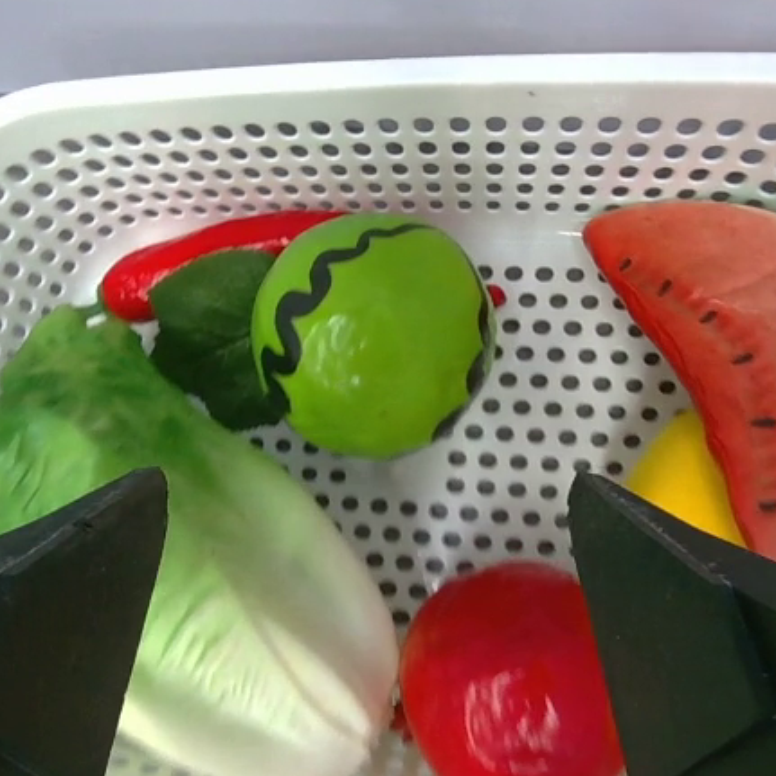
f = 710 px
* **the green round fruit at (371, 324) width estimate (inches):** 3.1
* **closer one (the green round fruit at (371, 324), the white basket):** green round fruit
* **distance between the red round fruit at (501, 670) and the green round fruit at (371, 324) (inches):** 4.2
